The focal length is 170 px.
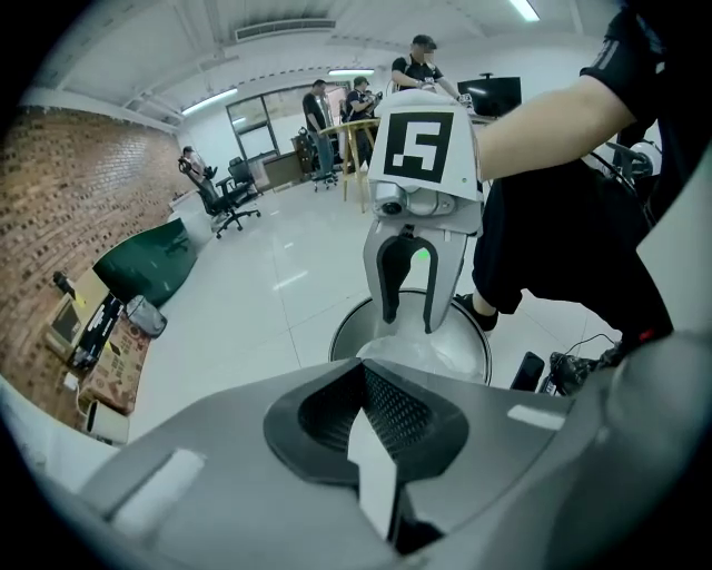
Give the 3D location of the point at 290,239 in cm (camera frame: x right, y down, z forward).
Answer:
(-54.1, -31.7, 127.6)

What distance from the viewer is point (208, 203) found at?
1.639 meters

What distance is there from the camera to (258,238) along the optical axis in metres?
1.469

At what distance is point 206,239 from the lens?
6.361 feet

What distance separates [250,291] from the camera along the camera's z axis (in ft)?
2.926

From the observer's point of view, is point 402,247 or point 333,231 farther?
point 333,231

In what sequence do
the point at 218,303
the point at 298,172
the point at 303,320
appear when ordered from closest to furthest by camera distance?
the point at 303,320 < the point at 218,303 < the point at 298,172

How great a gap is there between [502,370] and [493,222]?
44.6 cm

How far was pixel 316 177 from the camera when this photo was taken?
2.283 metres

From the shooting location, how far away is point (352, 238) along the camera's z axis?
1.094m

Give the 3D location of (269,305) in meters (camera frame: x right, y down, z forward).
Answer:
(-0.443, 0.132, 0.778)

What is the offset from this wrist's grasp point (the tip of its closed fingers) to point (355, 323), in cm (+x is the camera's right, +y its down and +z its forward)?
(-1.3, 2.6, 18.8)

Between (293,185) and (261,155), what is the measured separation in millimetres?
1464

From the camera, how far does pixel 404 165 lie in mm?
116

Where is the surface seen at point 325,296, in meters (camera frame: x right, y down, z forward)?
(-0.151, 0.080, 0.757)

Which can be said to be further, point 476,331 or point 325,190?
point 325,190

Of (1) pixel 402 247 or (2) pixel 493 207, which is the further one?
(2) pixel 493 207

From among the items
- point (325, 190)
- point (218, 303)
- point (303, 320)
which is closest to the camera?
point (303, 320)

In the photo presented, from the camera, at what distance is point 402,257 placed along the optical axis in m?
0.189

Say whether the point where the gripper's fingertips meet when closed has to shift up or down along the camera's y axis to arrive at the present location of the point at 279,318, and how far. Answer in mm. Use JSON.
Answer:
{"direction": "down", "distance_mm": 125}

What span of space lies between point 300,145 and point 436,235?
4264 millimetres

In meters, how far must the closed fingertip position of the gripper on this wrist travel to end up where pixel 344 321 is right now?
0.186

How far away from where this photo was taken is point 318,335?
0.613 m

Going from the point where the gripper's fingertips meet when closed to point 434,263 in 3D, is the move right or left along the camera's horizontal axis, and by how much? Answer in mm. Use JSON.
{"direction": "right", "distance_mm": 61}

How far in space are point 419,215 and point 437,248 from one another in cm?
3.4

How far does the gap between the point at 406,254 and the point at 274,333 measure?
2.199ft

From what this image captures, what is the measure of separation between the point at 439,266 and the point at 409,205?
61mm
